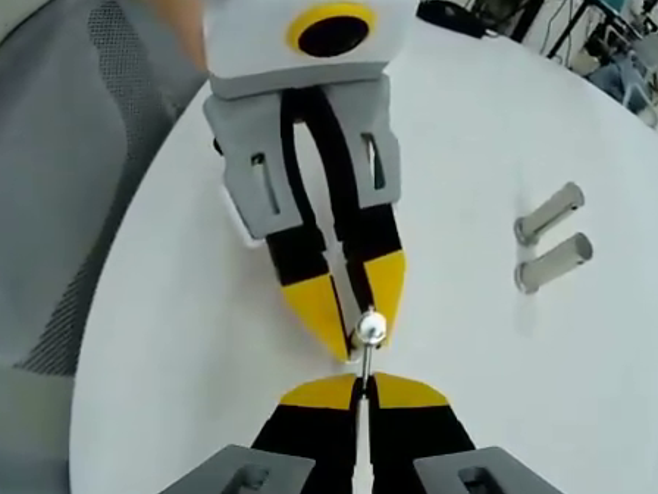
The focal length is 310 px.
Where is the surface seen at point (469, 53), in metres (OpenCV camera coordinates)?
(0.180, -0.256, 0.323)

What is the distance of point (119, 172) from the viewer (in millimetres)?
235

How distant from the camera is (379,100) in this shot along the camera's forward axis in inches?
4.92

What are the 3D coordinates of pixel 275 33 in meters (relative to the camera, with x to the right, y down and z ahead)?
(-0.015, -0.055, 0.066)

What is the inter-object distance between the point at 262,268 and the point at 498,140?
0.245 meters

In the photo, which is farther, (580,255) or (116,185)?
(116,185)

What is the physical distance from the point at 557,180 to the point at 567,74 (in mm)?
321

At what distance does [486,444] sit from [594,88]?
0.617 m

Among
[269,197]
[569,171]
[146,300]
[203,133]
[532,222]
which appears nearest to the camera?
[269,197]

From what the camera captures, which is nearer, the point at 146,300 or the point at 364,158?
the point at 364,158

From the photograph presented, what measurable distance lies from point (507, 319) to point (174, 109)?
334 mm

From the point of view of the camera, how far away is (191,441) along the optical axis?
14.3 centimetres

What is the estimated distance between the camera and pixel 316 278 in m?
0.127

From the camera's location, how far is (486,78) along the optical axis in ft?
0.993

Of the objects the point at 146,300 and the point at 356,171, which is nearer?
the point at 356,171

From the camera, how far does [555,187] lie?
0.798 ft

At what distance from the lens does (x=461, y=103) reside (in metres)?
0.274

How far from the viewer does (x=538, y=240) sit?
0.208 m

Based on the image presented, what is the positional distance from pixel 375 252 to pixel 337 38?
8.9 cm

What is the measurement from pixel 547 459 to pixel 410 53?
419mm

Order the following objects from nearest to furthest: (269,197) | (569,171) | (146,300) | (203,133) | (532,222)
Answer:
(269,197) < (146,300) < (532,222) < (203,133) < (569,171)

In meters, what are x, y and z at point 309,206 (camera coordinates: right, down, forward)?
(-0.008, -0.017, 0.131)

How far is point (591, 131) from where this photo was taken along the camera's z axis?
29.9 centimetres
